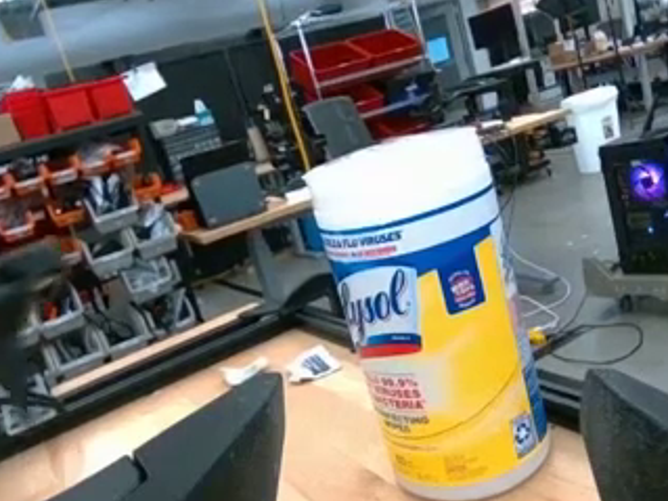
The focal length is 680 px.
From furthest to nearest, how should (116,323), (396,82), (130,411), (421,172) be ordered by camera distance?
(396,82)
(116,323)
(130,411)
(421,172)

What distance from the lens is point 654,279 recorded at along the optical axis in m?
2.355

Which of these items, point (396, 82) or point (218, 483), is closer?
point (218, 483)

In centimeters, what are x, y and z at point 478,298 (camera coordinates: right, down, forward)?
(7.9, 2.6, 36.5)

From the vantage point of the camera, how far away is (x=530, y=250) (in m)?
3.448

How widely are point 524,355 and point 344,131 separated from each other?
2412mm

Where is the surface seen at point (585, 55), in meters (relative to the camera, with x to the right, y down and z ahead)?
(1.753, -1.352, 4.686)

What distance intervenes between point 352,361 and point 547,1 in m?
4.614

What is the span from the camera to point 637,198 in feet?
7.938

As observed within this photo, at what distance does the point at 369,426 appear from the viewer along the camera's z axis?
538mm

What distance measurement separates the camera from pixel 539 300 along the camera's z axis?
281.6cm

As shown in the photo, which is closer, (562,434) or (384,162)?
(384,162)

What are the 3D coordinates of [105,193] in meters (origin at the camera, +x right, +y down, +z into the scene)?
(-0.820, -0.201, 2.497)

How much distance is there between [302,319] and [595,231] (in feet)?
9.539

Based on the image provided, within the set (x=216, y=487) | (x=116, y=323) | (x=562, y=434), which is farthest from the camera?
(x=116, y=323)

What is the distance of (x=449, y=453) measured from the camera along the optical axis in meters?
0.390

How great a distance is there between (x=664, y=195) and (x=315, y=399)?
2.104 metres

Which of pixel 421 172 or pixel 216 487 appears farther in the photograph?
pixel 421 172

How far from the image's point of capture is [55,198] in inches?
98.89

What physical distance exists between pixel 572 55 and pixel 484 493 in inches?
189.08

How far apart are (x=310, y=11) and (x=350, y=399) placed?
4.930m

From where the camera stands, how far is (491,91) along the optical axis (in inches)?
167.69

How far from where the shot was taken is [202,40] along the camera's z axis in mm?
5134
